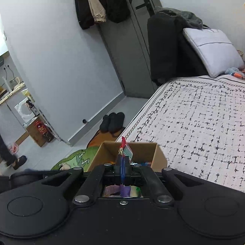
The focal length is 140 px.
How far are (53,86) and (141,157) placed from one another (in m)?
1.14

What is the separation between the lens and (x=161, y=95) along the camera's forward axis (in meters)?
0.58

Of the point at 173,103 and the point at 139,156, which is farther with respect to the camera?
the point at 173,103

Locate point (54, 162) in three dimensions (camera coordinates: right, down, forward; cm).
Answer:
(-68.4, 39.7, 125.0)

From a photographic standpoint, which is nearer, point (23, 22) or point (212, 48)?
point (212, 48)

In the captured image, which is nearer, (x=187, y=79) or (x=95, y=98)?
(x=187, y=79)

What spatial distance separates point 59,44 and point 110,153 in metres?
1.22

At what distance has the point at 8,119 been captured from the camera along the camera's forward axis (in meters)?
1.73

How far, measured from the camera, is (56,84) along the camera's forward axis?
1.17 meters

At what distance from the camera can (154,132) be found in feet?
1.45

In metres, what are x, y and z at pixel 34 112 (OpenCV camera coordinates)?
(-0.991, -0.110, 1.360)

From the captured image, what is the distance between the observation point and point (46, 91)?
1.12 metres

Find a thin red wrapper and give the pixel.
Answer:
(123, 146)

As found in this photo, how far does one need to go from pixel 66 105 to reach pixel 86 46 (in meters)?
0.65

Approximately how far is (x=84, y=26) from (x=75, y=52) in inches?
11.85

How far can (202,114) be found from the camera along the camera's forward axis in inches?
16.21

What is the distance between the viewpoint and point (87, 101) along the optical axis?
1428 millimetres

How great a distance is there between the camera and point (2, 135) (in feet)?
5.45
